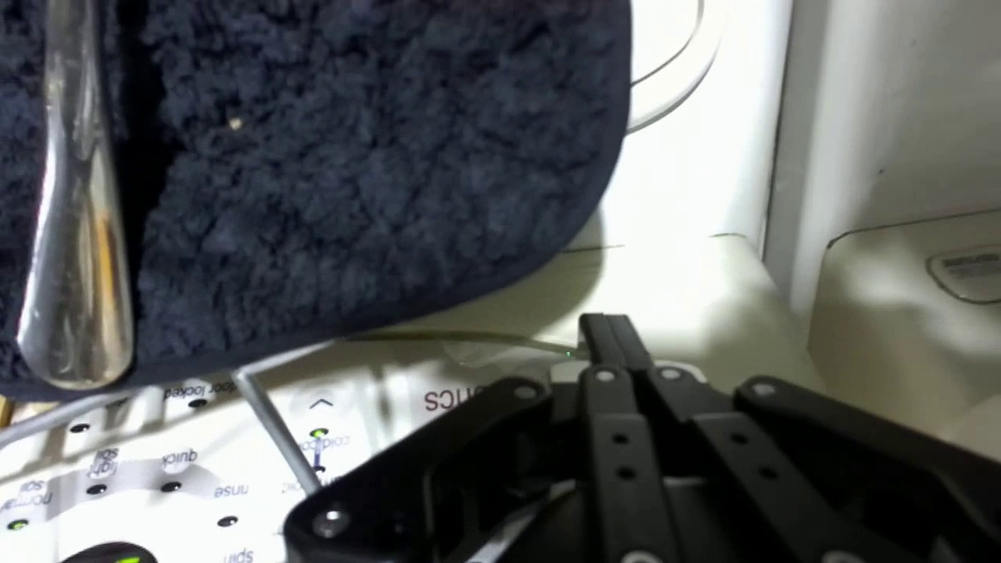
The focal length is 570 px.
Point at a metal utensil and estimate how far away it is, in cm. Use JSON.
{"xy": [77, 312], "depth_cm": 10.7}
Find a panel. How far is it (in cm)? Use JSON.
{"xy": [195, 501], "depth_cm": 17.3}
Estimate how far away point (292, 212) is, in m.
0.11
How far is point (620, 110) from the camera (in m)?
0.10
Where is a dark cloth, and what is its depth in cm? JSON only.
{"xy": [374, 173], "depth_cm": 10.2}
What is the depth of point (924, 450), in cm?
10.1
